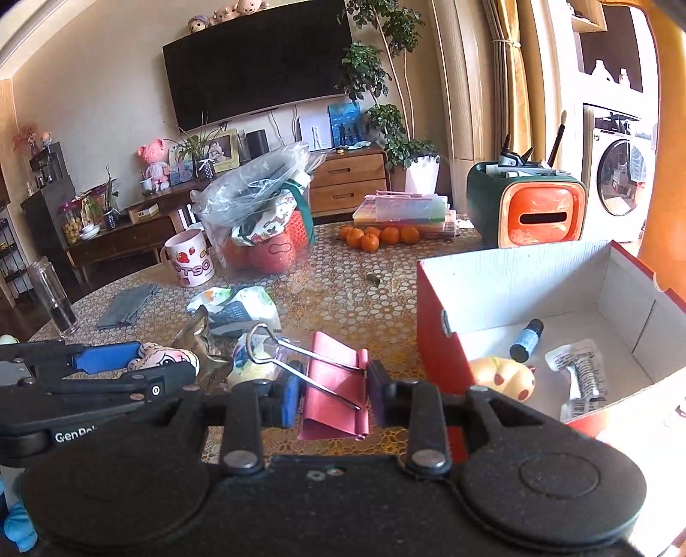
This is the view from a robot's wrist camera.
* **sensor-to-clip distance:** 13 cm.
* **nearest pick (pixel column 97, row 107, pixel column 416, row 229):** Pixel column 416, row 229.
* **camera range to pixel column 300, row 126:** 185 cm.
* **farther from viewpoint pixel column 115, row 498 vs the box at column 514, row 274:** The box at column 514, row 274.
